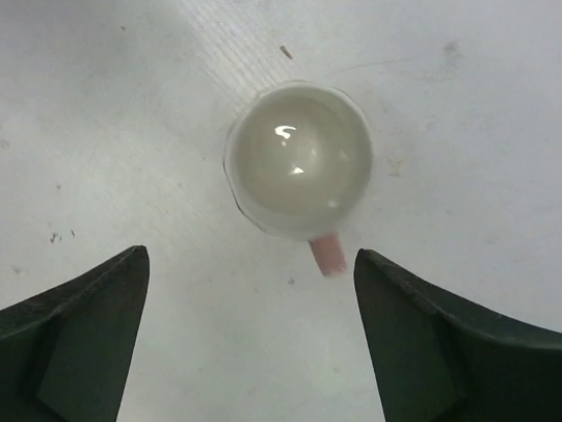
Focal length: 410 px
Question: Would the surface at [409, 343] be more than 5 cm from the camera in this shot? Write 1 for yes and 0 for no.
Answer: 1

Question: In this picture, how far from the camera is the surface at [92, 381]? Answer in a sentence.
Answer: The range from the camera to the surface at [92, 381] is 9.6 cm.

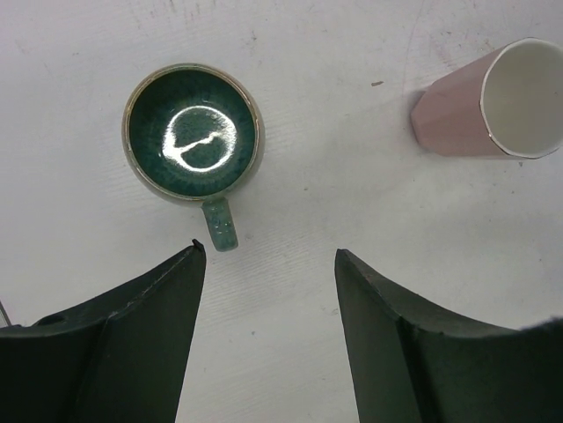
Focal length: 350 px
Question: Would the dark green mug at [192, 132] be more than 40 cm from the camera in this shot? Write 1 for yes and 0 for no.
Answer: 0

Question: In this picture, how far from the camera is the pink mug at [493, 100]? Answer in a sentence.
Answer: The range from the camera to the pink mug at [493, 100] is 30.9 cm.

